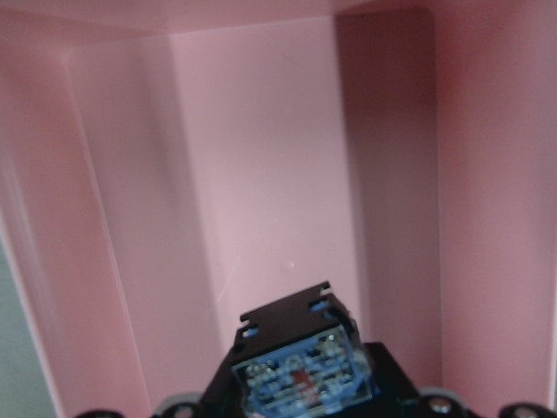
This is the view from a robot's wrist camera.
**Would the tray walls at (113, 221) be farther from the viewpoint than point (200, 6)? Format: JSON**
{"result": true}

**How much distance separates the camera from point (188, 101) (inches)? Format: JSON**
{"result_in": 10.1}

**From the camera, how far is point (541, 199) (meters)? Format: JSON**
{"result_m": 0.207}

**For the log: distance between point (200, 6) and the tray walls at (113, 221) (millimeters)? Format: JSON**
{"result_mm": 138}

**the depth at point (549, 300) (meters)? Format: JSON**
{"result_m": 0.215}

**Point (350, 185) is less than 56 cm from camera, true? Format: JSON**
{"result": true}

